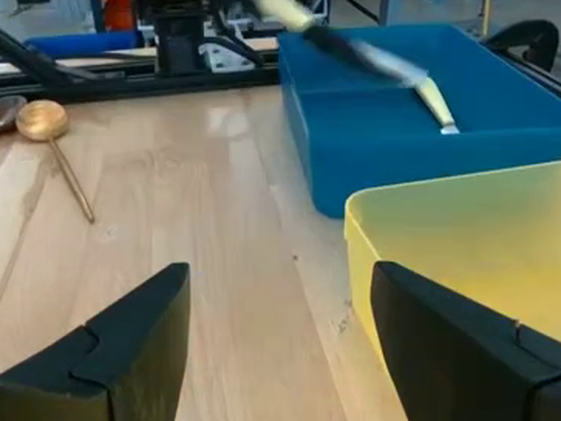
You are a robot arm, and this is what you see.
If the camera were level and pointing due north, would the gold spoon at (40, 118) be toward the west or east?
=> West
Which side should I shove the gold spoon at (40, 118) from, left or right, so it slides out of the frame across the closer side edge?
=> Right
